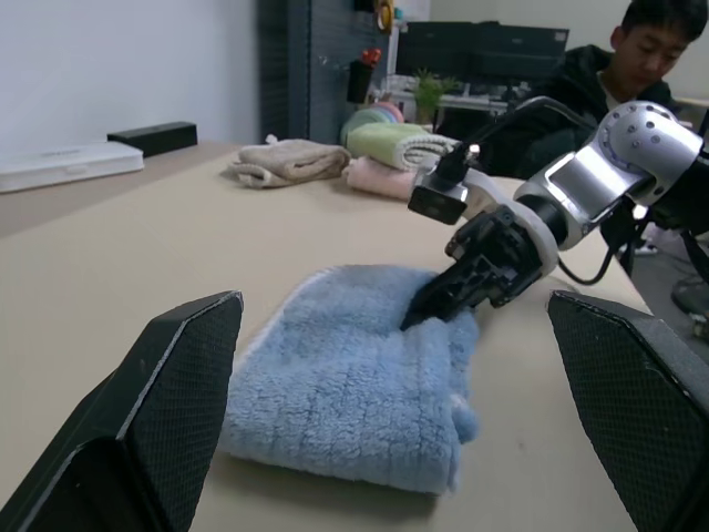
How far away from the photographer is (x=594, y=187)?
30.7 centimetres

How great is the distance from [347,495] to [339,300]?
0.118m

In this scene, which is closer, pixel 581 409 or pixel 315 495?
pixel 581 409

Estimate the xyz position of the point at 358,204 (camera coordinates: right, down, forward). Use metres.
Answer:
(0.006, -0.082, 0.569)

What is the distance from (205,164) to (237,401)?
0.578 m

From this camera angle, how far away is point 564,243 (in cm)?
31.1

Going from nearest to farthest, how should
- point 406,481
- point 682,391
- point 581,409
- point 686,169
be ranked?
point 682,391
point 581,409
point 406,481
point 686,169

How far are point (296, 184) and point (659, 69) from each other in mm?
1053

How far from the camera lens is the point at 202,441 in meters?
0.077

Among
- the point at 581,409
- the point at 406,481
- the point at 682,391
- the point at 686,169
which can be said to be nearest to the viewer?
the point at 682,391

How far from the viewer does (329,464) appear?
18.4 centimetres

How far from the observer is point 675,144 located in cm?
30.0

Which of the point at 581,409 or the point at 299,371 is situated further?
the point at 299,371

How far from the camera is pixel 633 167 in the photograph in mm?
310

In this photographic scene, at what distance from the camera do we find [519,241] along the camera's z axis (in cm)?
28.6

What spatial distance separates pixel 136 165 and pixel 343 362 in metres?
0.559

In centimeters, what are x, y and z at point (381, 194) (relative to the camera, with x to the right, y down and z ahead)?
(3.9, -10.2, 61.1)

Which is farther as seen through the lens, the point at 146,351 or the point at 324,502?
the point at 324,502

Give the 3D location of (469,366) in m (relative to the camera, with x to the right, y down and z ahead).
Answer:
(0.075, 0.064, 0.282)

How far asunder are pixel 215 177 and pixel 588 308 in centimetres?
62.0

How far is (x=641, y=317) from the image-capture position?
0.249 ft

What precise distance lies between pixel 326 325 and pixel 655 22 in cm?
122.9

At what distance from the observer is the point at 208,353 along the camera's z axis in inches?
3.26
